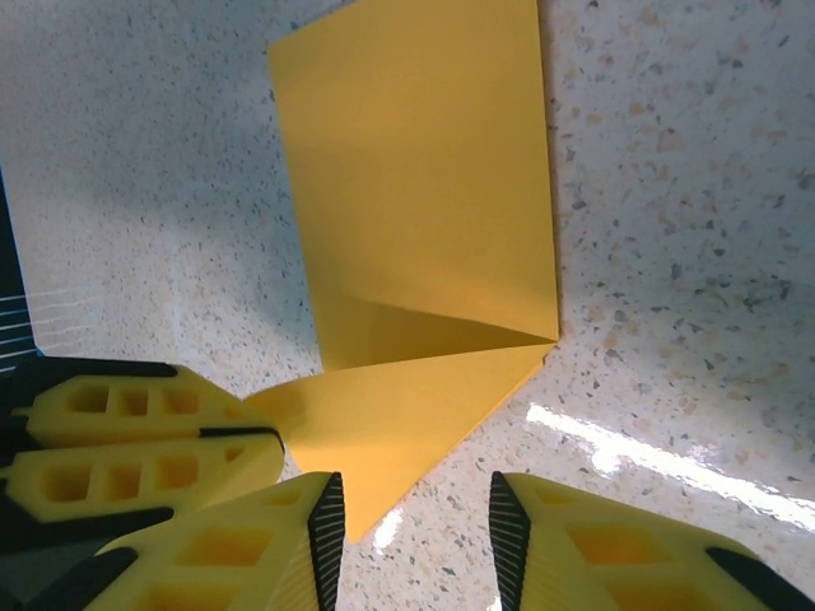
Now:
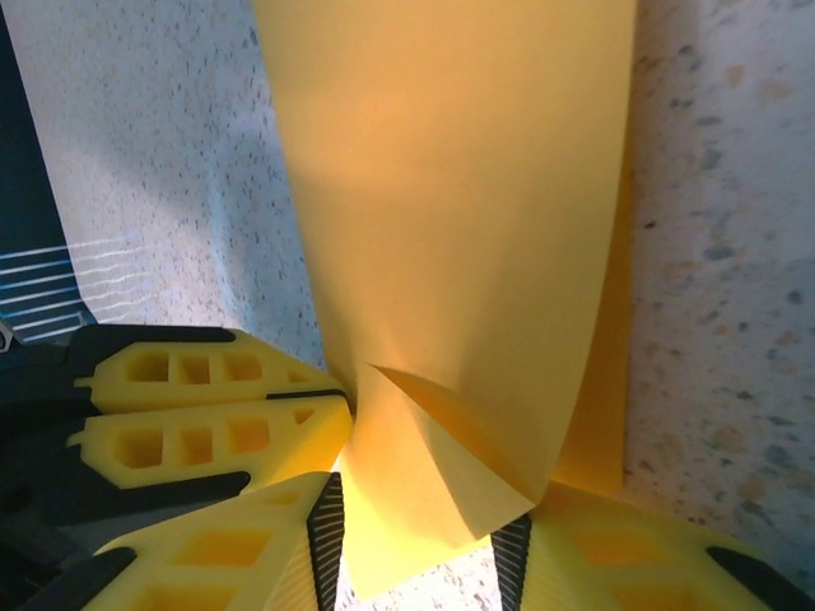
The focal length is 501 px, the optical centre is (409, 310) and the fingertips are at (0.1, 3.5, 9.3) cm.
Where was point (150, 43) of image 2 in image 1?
[168, 102]
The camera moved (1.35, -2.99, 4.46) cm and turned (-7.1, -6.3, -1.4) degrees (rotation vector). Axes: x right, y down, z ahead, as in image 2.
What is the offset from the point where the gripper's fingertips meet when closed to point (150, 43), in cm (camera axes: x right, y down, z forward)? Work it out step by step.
In image 1: (168, 102)
Lens distortion: small
Without the rotation = (168, 102) rotated by (7.1, 6.3, 1.4) degrees = (226, 31)
Parallax in x = 226 - 150 = 76 px
Pixels from centre = 226 - 409 = -183 px
Depth = (focal length * move right - pixels from centre * move ahead) / parallax = (501 * 1.35 - (-183) * 4.46) / 76 = (676.35 - (-816.18)) / 76 = 1492.53 / 76 = 19.6 cm
Right of the camera: about -10.3 cm
Down from the camera: about -10.6 cm
Offset = (right, down, depth) - fingertips = (-10.3, -10.6, 19.6) - (0.1, 3.5, 9.3) = (-10.4, -14.1, 10.3) cm
Would closing now pinch that exact spot? no
